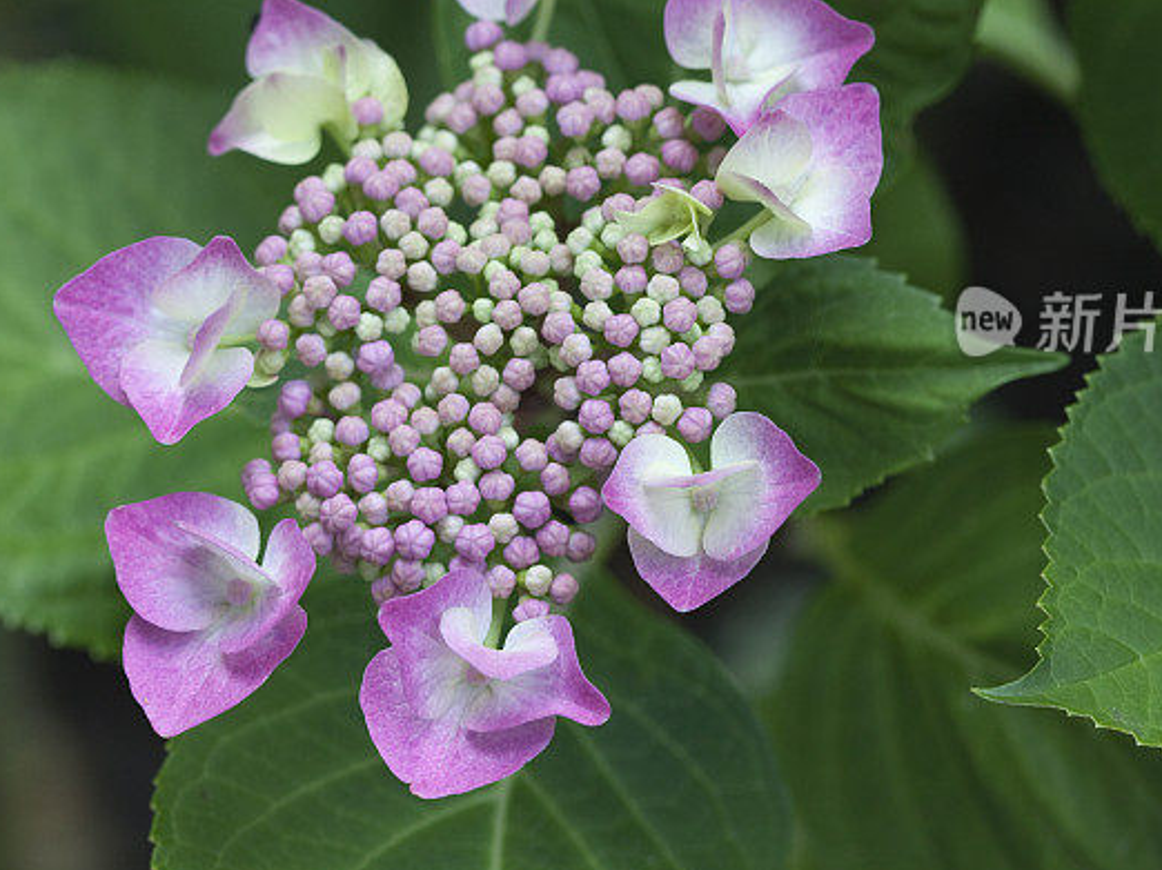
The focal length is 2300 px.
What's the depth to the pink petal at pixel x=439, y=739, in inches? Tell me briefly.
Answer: About 10.5 in from the camera.
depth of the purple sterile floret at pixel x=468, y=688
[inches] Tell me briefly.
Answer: It's 10.6 in away.
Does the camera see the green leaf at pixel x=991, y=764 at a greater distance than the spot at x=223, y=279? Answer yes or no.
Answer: Yes
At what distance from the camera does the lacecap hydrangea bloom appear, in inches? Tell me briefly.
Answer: Maybe 11.1 in.
